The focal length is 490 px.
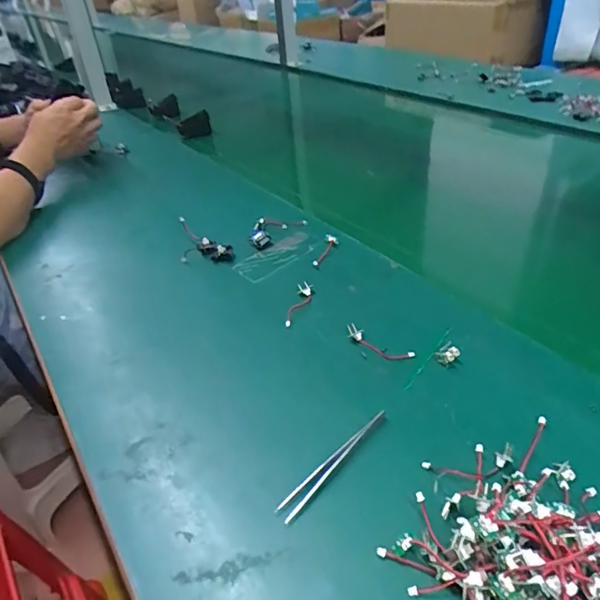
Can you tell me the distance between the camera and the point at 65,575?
0.91 metres

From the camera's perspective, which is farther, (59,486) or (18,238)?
(59,486)

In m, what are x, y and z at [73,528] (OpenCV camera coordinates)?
(-0.519, 0.522, 1.118)

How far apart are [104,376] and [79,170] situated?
0.59m

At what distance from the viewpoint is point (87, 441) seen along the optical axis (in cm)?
37.3

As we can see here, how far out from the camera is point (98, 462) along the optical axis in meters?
0.35

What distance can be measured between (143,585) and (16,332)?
30.27 inches

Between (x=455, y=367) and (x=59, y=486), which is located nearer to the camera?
(x=455, y=367)

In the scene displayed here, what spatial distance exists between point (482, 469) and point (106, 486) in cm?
25.5

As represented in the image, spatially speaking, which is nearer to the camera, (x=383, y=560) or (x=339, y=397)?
(x=383, y=560)

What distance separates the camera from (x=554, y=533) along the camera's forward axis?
261mm

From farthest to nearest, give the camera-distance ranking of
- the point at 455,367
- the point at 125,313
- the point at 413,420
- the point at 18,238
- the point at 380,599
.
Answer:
the point at 18,238
the point at 125,313
the point at 455,367
the point at 413,420
the point at 380,599

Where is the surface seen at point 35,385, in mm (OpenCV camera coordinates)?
(-495, 160, 914)

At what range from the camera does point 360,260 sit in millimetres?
558

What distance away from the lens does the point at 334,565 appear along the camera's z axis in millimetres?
281

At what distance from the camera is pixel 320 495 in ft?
1.04

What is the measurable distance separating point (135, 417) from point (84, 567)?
3.009ft

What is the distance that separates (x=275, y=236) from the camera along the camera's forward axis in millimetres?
618

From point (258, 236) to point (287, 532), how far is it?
38.0cm

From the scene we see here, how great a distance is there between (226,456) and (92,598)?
88.6 centimetres

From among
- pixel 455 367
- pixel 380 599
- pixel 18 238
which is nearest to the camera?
pixel 380 599

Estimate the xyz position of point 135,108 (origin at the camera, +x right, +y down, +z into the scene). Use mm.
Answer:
(-512, -594, 1517)

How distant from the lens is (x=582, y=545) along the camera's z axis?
0.26 metres
